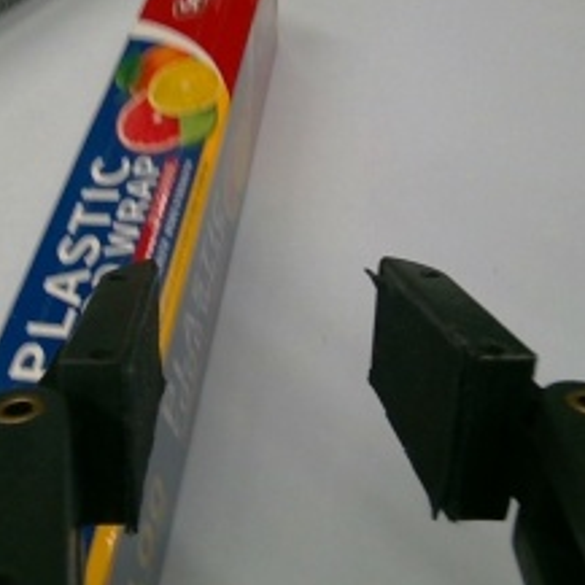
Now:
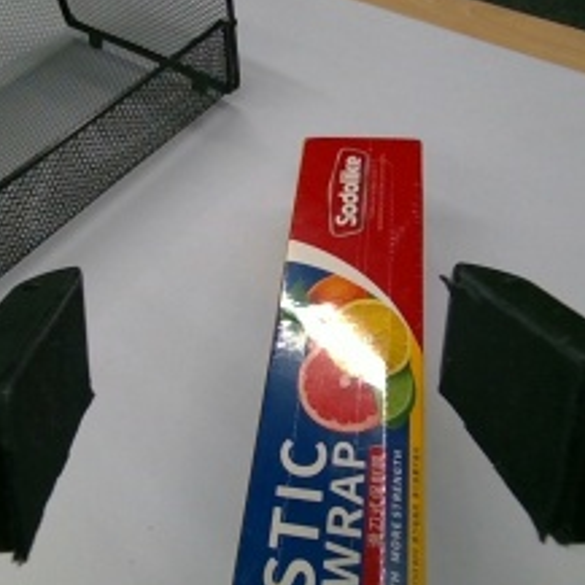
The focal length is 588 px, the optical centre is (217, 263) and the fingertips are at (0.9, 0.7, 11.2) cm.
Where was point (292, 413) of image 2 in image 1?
[107, 138]
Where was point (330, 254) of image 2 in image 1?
[168, 30]
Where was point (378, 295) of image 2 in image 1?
[202, 57]
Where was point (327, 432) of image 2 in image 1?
[133, 151]
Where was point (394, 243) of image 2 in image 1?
[227, 21]
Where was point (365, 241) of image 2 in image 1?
[202, 20]
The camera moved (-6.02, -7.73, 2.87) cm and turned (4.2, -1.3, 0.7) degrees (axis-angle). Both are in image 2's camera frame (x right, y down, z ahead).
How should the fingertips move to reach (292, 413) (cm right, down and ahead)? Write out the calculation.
Match in image 1: (107, 138)
Lens distortion: small
Without the rotation = (107, 138) rotated by (-4.2, 1.3, -0.7) degrees = (121, 184)
Parallax in y = 184 - 413 = -229 px
Pixels from centre = 184 - 263 = -79 px
Depth = (focal length × move down - pixels from centre × move ahead) / parallax = (588 × (-7.73) - (-79) × 2.87) / (-229) = (-4545.24 - (-226.73)) / (-229) = -4318.51 / (-229) = 18.9 cm
Right of the camera = (x - centre x) × depth / focal length = (292 - 217) × 18.9 / 588 = 2.4 cm
Down from the camera = (y - centre y) × depth / focal length = (413 - 263) × 18.9 / 588 = 4.8 cm
From the fingertips = (right, down, depth) - fingertips = (2.4, 4.8, 18.9) - (0.9, 0.7, 11.2) = (1.5, 4.1, 7.7) cm
Is that point where the fingertips would close? no
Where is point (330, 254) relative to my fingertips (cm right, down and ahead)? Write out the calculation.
Match in image 1: (168, 30)
Lens distortion: small
Without the rotation = (168, 30) rotated by (-4.2, 1.3, -0.7) degrees = (180, 79)
Parallax in y = 79 - 254 = -175 px
Pixels from centre = 79 - 263 = -184 px
Depth = (focal length × move down - pixels from centre × move ahead) / parallax = (588 × (-7.73) - (-184) × 2.87) / (-175) = (-4545.24 - (-528.08)) / (-175) = -4017.16 / (-175) = 23.0 cm
Right of the camera = (x - centre x) × depth / focal length = (330 - 217) × 23.0 / 588 = 4.4 cm
Down from the camera = (y - centre y) × depth / focal length = (254 - 263) × 23.0 / 588 = -0.4 cm
From the fingertips = (right, down, depth) - fingertips = (4.4, -0.4, 23.0) - (0.9, 0.7, 11.2) = (3.5, -1.1, 11.8) cm
Is that point where the fingertips would close? no
